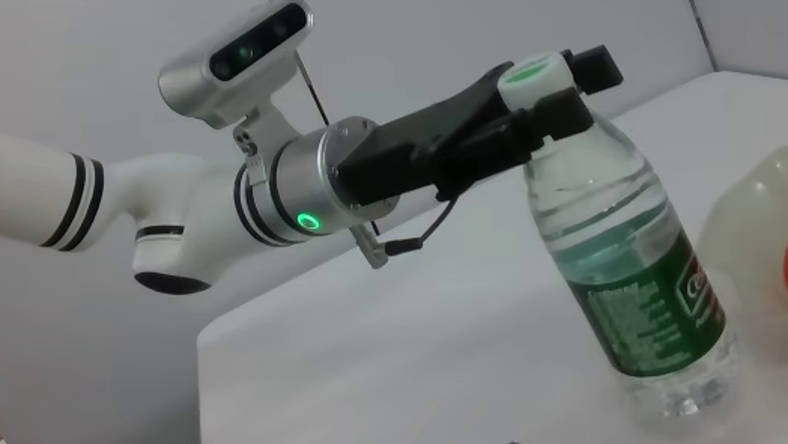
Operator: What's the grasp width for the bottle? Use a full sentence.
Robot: The true width of the bottle is 6 centimeters.
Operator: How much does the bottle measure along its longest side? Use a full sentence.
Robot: The actual length of the bottle is close to 16 centimeters.
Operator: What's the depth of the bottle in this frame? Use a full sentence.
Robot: The camera is separated from the bottle by 42 centimeters.
